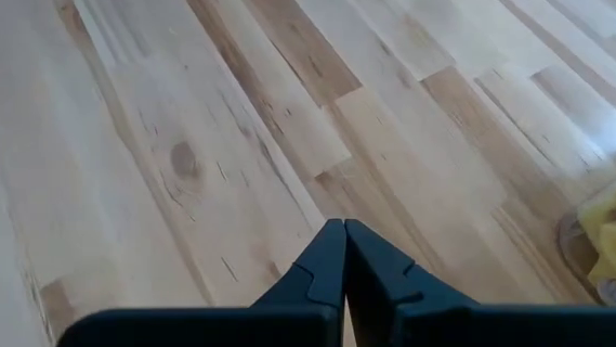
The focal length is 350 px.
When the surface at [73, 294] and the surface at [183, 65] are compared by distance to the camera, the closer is the surface at [73, 294].
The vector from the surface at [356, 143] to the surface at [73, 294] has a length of 21.4 cm.
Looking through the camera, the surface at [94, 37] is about 30.2 cm away.
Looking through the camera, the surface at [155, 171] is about 25.4 cm away.
